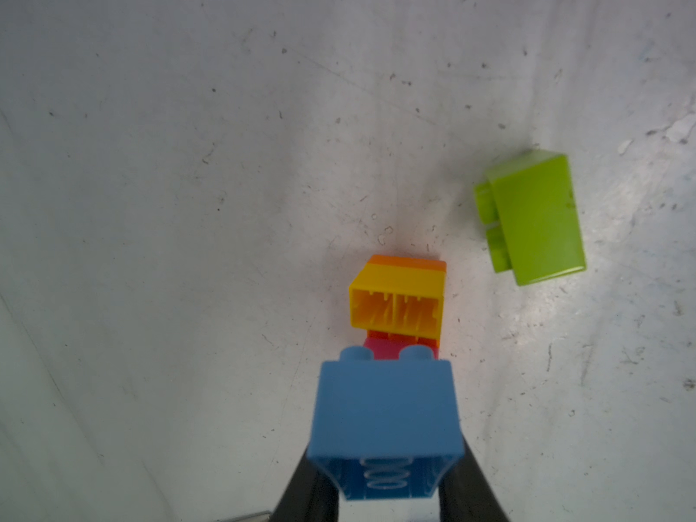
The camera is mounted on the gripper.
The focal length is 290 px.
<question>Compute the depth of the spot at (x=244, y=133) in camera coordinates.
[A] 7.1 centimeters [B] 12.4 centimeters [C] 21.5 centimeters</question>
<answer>[B] 12.4 centimeters</answer>
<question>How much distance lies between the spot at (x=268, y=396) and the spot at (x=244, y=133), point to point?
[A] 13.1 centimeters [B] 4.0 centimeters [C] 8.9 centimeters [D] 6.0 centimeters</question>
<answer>[A] 13.1 centimeters</answer>
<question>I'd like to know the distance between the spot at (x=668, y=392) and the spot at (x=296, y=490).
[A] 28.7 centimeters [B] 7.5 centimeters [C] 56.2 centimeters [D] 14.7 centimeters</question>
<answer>[D] 14.7 centimeters</answer>
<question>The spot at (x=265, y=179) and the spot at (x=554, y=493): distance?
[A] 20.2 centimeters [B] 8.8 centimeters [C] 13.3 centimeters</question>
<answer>[A] 20.2 centimeters</answer>
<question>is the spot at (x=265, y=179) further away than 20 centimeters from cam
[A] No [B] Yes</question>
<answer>[A] No</answer>
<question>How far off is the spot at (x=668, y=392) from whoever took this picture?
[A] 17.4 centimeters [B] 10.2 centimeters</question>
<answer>[B] 10.2 centimeters</answer>
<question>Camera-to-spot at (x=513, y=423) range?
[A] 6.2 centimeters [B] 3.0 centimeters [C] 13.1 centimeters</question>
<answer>[C] 13.1 centimeters</answer>
